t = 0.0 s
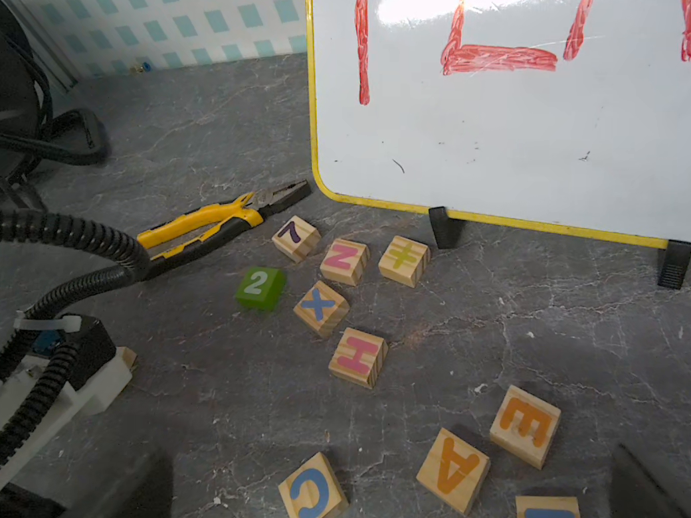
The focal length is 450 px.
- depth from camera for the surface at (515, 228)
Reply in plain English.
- Depth: 0.338 m.
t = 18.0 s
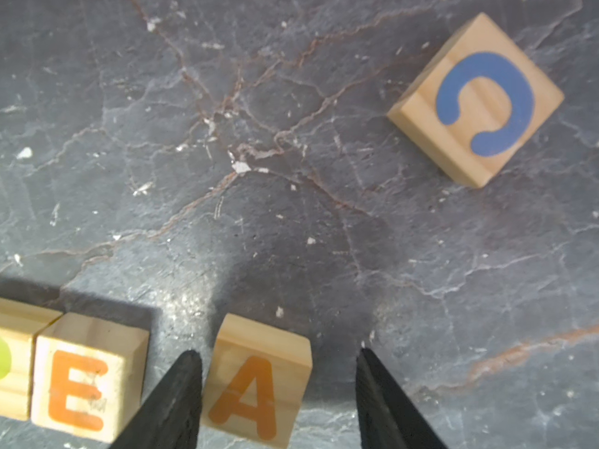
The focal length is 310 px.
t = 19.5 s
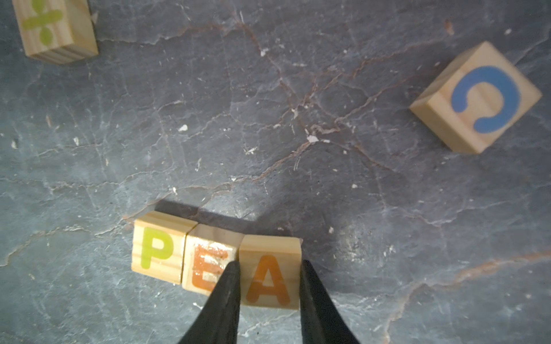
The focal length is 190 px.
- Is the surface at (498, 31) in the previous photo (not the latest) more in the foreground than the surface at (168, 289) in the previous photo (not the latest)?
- yep
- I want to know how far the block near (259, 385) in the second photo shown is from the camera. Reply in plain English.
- Depth: 0.092 m.
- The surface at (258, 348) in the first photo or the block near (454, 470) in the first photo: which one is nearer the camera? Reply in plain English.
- The block near (454, 470) in the first photo is nearer.
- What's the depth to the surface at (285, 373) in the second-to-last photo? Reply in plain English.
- About 0.093 m from the camera.
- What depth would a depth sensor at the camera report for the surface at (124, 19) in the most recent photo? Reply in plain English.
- 0.107 m from the camera.
